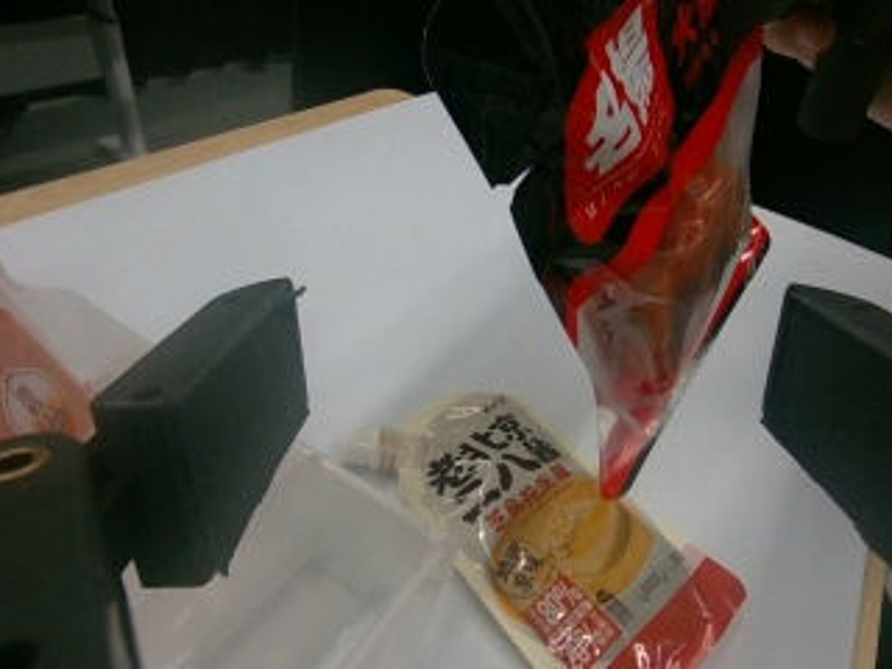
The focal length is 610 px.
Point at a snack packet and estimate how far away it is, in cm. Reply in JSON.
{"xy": [606, 597], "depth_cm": 23.3}
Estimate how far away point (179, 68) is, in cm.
220.7
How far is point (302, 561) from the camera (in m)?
0.237
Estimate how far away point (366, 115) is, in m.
0.602
